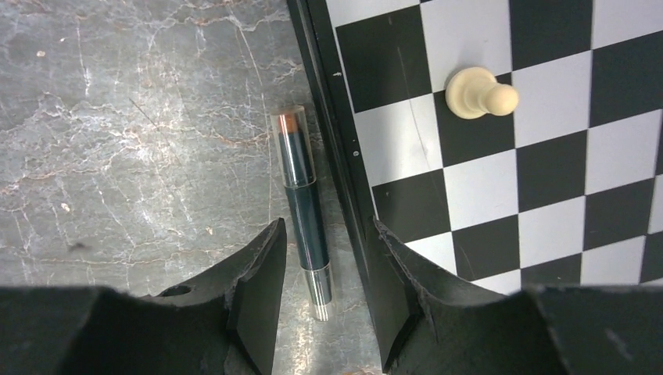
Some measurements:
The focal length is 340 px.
Determine the additional camera distance of the stick at (304, 205) over the surface at (247, 329). A rough figure will do.
=> approximately 93 mm
The chessboard at (547, 164) is how far from the camera? A rough figure will do.
=> approximately 164 mm
Does the surface at (289, 269) sit beyond the 290 mm mark from the camera? (Y/N)
=> N
Looking from the camera, how much further away is the surface at (276, 355) than the surface at (324, 145)? A rough figure will do.
=> approximately 54 mm
